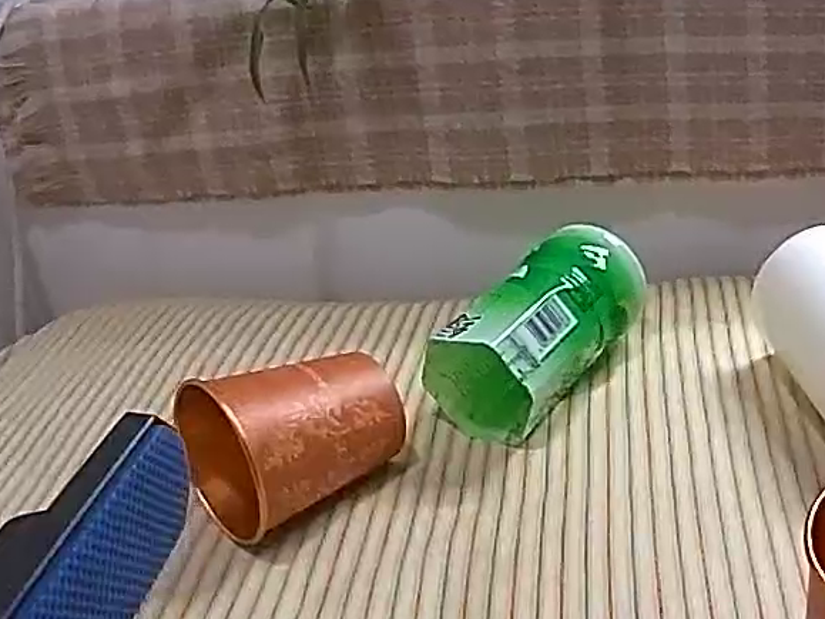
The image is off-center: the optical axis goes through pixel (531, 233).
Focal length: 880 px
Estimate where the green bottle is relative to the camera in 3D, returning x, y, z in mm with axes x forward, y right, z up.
(394, -2, -67)
